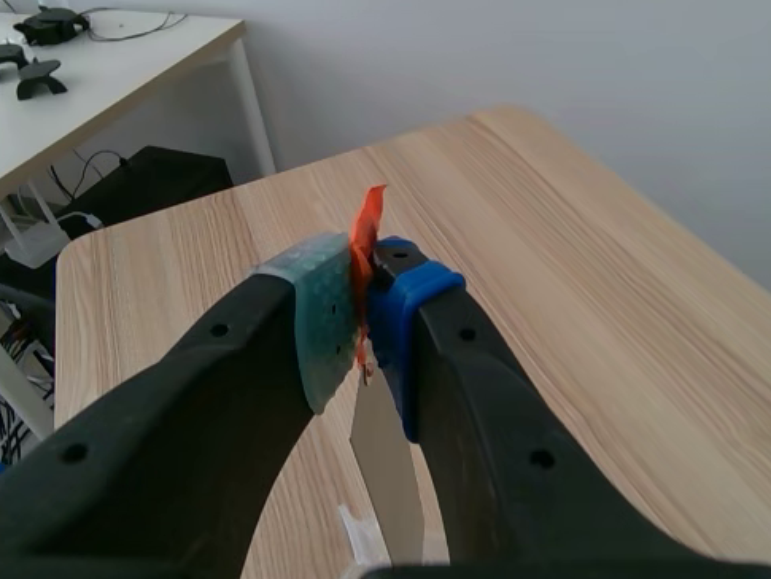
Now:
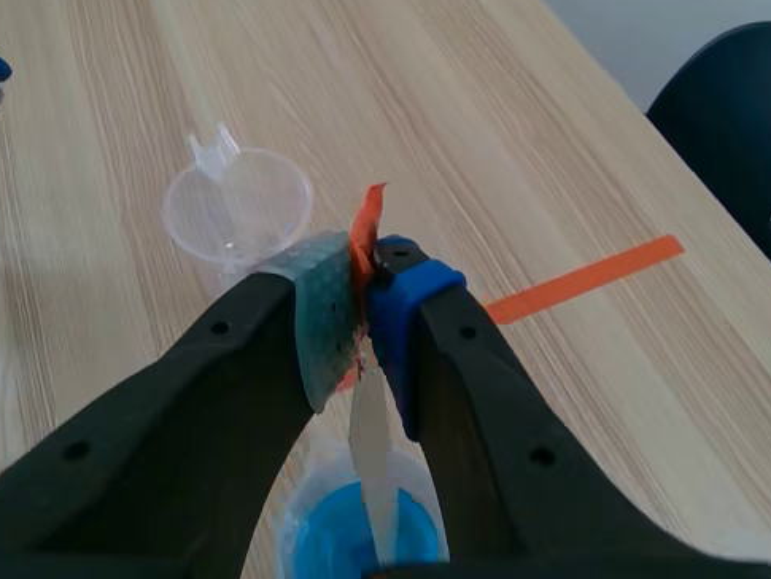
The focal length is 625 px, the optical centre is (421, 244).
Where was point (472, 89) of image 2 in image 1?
[649, 364]
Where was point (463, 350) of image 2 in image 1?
on the gripper
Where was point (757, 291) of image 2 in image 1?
out of view
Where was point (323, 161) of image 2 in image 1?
hidden
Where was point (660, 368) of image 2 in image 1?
out of view
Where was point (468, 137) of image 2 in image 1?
[661, 432]
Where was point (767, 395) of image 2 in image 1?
out of view
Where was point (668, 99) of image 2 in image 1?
out of view
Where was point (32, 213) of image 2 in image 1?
out of view
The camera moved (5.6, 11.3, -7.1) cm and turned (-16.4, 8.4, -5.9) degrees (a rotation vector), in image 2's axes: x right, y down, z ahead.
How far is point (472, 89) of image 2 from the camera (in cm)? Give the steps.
Same point in image 1: (649, 364)
Lens distortion: small
Corrected for the turn = (649, 364) rotated by (16.4, -8.4, 5.9) degrees = (543, 199)
Parallax in y = 199 - 89 = 110 px
Pixels from centre = 199 - 244 = -45 px
Depth = (focal length · move down - pixels from centre · move ahead) / parallax = (625 · 11.3 - (-45) · (-7.1)) / 110 = (7062.5 - 319.5) / 110 = 6743 / 110 = 61.3 cm
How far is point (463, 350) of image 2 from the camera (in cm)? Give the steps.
Same point in image 1: it moves with the camera, so can't triangulate
Depth ≈ 8.5 cm
